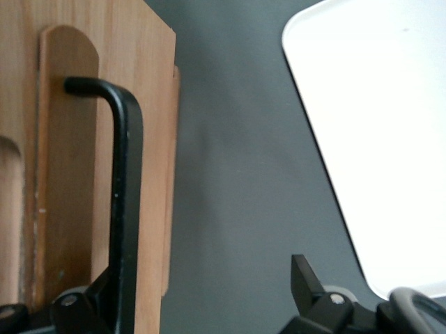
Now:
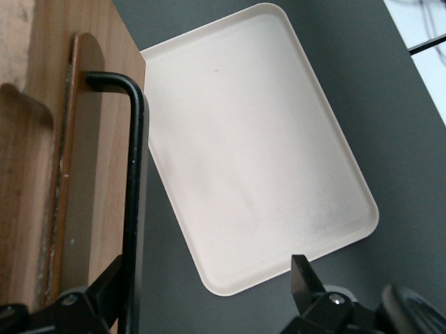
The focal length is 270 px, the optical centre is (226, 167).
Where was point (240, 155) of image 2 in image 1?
[427, 139]
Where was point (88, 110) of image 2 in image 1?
moved
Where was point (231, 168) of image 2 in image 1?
[413, 155]
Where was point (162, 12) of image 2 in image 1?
out of view
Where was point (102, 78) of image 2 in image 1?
moved
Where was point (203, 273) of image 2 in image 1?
[365, 270]
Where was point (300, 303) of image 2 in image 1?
on the gripper
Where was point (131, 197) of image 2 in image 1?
moved
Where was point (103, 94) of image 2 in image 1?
moved
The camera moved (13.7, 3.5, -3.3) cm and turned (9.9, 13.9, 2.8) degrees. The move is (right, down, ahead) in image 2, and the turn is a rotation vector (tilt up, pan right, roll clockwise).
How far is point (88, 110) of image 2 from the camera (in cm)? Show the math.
Match in image 1: it moved, so can't triangulate
Depth ≈ 14.2 cm
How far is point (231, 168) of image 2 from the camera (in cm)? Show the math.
Match in image 1: (413, 155)
Lens distortion: small
Corrected for the turn = (413, 155) rotated by (-9.9, -13.9, -2.8) degrees = (329, 194)
Disparity in x = 329 - 231 = 98 px
Pixels from centre = 329 - 226 = 103 px
Depth = (focal length × move right - pixels from centre × move ahead) / disparity = (270 × 13.7 - 103 × (-3.3)) / 98 = (3699 - (-339.9)) / 98 = 4038.9 / 98 = 41.2 cm
